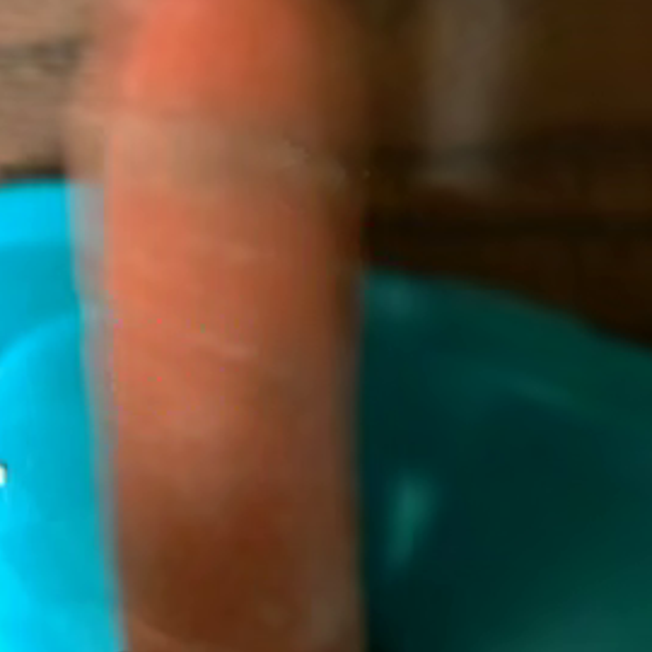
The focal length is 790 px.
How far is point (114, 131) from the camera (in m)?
0.07
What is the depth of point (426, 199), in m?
0.07
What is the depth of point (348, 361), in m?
0.07
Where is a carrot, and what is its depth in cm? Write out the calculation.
Position in the image: (223, 464)
Endpoints: (108, 416), (349, 413)
Size in pixels = sqrt((349 - 108)**2 + (416 - 413)**2) = 241 px
Real size ~ 2.2 cm
Distance = focal length * real size / size in pixels = 790 * 2.2 / 241 = 7.2 cm
